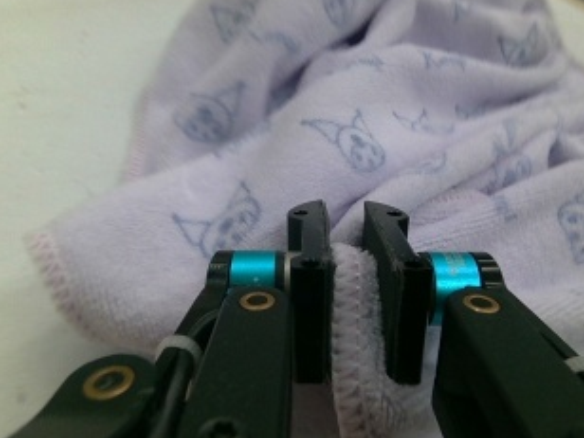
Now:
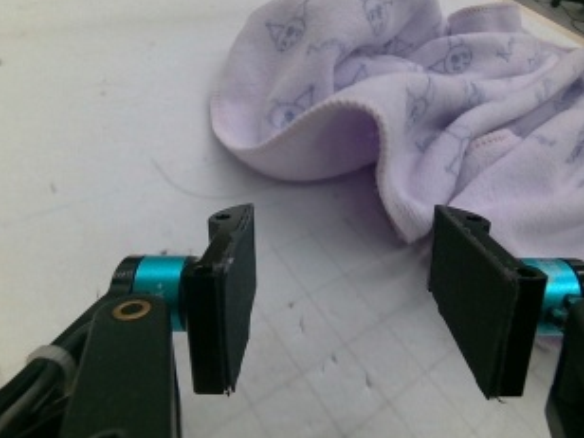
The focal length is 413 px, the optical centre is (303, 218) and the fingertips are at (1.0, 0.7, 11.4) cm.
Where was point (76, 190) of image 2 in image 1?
out of view
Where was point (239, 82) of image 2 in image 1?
[173, 79]
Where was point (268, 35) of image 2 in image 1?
[212, 20]
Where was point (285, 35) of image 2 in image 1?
[232, 22]
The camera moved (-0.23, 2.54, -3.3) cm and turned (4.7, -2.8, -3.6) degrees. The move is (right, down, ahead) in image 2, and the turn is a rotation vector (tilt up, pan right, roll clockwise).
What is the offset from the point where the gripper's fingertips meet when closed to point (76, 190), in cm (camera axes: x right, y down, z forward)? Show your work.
Match in image 1: out of view, so can't triangulate
Depth ≈ 17.1 cm
Right of the camera = (x - centre x) × depth / focal length = (76 - 303) × 17.1 / 413 = -9.4 cm
Down from the camera = (y - centre y) × depth / focal length = (190 - 218) × 17.1 / 413 = -1.2 cm
From the fingertips = (right, down, depth) - fingertips = (-9.4, -1.2, 17.1) - (1.0, 0.7, 11.4) = (-10.4, -1.9, 5.7) cm
Between the fingers? no
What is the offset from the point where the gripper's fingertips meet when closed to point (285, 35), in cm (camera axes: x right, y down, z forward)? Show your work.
Match in image 1: (232, 22)
Lens distortion: small
Corrected for the turn = (232, 22) rotated by (-4.7, 2.8, 3.6) degrees = (266, 60)
Disparity in y = 60 - 35 = 25 px
Pixels from centre = 60 - 218 = -158 px
Depth = (focal length × move down - pixels from centre × move ahead) / disparity = (413 × 2.54 - (-158) × (-3.3)) / 25 = (1049.02 - 521.4) / 25 = 527.62 / 25 = 21.1 cm
Right of the camera = (x - centre x) × depth / focal length = (285 - 303) × 21.1 / 413 = -0.9 cm
Down from the camera = (y - centre y) × depth / focal length = (35 - 218) × 21.1 / 413 = -9.3 cm
From the fingertips = (right, down, depth) - fingertips = (-0.9, -9.3, 21.1) - (1.0, 0.7, 11.4) = (-1.9, -10.0, 9.7) cm
Between the fingers? no
